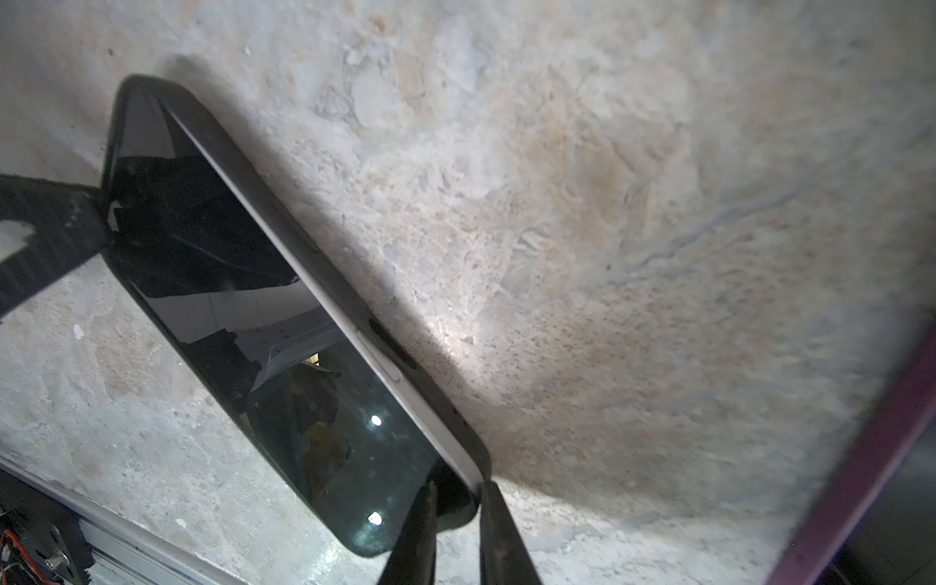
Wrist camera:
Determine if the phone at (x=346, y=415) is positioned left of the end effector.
Yes
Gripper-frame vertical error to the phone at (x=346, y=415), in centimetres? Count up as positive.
+1.5
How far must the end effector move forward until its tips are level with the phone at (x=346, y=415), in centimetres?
1.8
